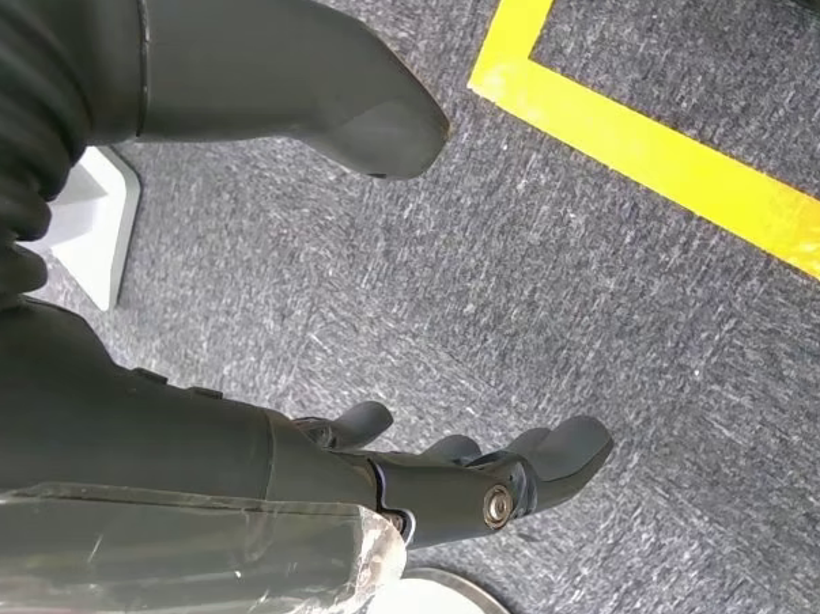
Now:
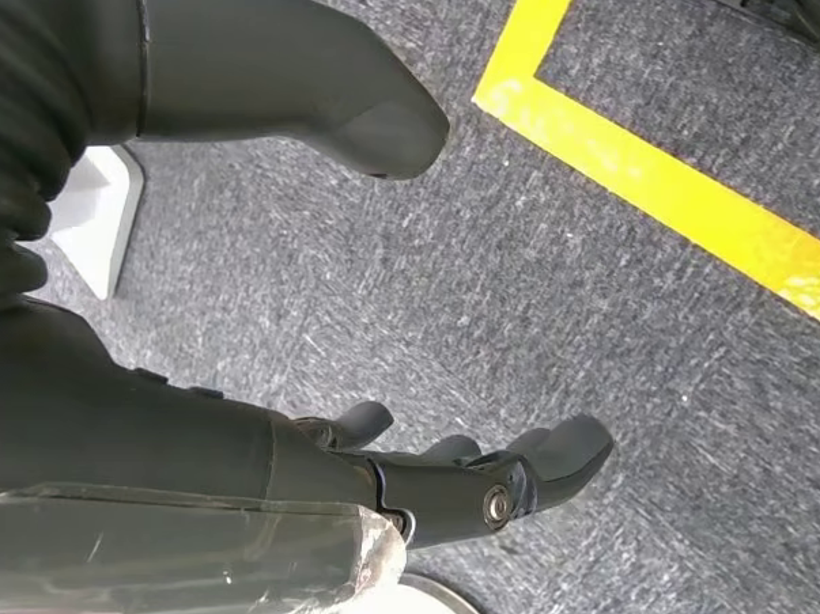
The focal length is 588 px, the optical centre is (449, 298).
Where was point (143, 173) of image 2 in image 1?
[140, 181]
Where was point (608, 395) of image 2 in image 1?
[619, 375]
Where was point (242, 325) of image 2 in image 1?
[246, 327]
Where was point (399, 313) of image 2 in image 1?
[403, 305]
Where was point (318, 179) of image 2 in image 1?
[317, 176]
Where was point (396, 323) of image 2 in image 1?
[401, 316]
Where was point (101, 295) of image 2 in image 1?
[103, 306]
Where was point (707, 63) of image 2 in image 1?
[703, 33]
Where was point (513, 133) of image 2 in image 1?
[510, 117]
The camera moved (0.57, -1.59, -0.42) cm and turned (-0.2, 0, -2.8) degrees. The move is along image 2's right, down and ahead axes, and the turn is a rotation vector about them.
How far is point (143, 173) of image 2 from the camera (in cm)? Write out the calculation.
In image 1: (140, 181)
Lens distortion: small
With the camera's turn undone = (140, 181) rotated by (0.2, 0, 2.8) degrees = (146, 164)
Shift in y = 164 - 173 = -9 px, too small to triangulate
Estimated depth ≈ 103.1 cm
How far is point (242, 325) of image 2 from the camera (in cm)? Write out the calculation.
In image 1: (246, 327)
Lens distortion: small
With the camera's turn undone = (246, 327) rotated by (0.2, 0, 2.8) degrees = (245, 315)
Shift in y = 315 - 325 = -10 px
Pixels from centre = 315 - 298 = 17 px
Depth = (focal length · move down - pixels from centre · move ahead) / shift = (588 · (-1.59) - 17 · (-0.42)) / (-10) = (-934.92 - (-7.14)) / (-10) = -927.78 / (-10) = 92.8 cm
